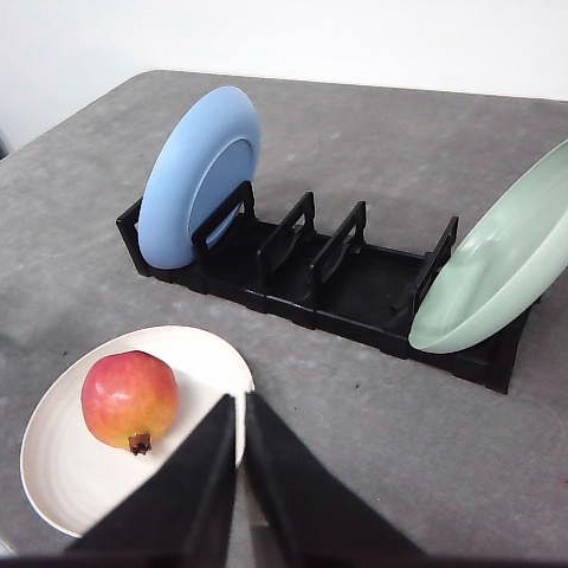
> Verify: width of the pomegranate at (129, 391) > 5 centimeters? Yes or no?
yes
